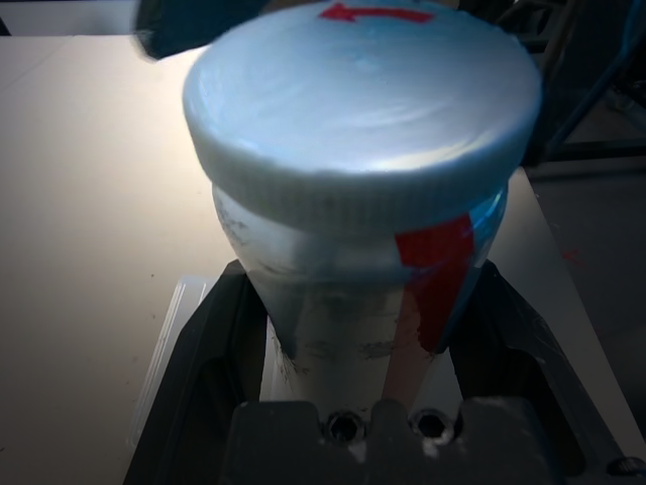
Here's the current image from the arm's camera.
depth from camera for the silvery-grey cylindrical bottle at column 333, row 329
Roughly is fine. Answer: 8 cm
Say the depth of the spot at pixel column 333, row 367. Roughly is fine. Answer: 10 cm
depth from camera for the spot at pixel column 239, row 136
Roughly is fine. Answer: 6 cm
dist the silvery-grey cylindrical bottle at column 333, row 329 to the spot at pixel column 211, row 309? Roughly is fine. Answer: 3 cm
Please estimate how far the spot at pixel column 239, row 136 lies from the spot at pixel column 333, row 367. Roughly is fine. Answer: 6 cm
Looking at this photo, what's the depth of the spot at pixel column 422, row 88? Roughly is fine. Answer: 7 cm
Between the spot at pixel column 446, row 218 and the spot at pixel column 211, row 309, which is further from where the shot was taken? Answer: the spot at pixel column 211, row 309
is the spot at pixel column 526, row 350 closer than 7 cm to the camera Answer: no
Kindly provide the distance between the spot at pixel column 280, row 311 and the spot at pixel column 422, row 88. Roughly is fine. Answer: 5 cm
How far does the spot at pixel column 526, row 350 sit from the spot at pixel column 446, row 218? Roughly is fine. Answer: 4 cm
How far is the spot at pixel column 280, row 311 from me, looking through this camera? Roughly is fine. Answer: 9 cm
